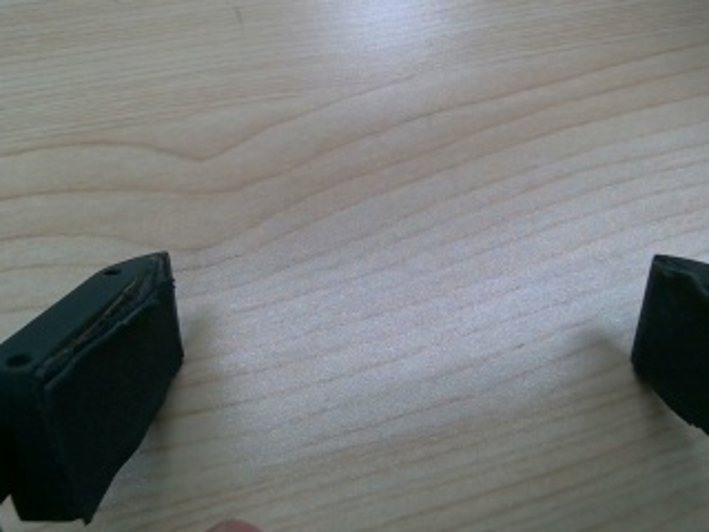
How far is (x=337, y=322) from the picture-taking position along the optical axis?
4.00 inches

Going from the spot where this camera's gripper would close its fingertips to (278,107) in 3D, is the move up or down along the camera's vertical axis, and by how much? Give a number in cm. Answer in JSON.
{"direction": "up", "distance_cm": 4.3}

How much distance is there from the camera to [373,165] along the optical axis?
0.12 metres

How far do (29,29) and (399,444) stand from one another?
15.2 cm

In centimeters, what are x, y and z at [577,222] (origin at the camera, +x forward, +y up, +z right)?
(11.1, 1.0, 5.1)

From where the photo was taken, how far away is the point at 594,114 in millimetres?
124

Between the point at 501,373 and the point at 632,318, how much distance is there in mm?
32

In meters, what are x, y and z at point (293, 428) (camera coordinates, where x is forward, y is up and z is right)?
(0.093, -0.032, -0.012)

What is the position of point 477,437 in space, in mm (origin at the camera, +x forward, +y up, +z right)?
(92, -33, 24)

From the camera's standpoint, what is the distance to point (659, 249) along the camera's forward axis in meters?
0.11

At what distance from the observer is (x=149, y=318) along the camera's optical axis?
0.08 m

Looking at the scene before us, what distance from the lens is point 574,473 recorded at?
89 mm

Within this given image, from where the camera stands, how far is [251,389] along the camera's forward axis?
0.10 m

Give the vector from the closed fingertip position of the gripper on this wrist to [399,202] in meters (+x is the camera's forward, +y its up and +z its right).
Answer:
(0.002, 0.017, 0.000)

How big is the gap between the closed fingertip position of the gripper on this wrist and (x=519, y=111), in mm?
54

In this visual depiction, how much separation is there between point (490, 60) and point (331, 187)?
2.34 inches

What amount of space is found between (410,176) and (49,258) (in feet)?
0.28

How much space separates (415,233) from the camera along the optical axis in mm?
110

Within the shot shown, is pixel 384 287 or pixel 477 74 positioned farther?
pixel 477 74

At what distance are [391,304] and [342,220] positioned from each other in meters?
0.02

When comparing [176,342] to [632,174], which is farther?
[632,174]

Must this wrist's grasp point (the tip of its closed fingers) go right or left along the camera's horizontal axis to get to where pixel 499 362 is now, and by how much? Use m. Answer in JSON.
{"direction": "right", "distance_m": 0.019}

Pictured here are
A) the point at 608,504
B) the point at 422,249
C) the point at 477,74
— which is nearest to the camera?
the point at 608,504

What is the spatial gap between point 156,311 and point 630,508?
0.09 m

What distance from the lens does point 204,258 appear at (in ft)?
0.35

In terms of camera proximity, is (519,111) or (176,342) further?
(519,111)

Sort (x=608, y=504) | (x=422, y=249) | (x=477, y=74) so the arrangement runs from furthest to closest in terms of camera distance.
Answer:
(x=477, y=74), (x=422, y=249), (x=608, y=504)
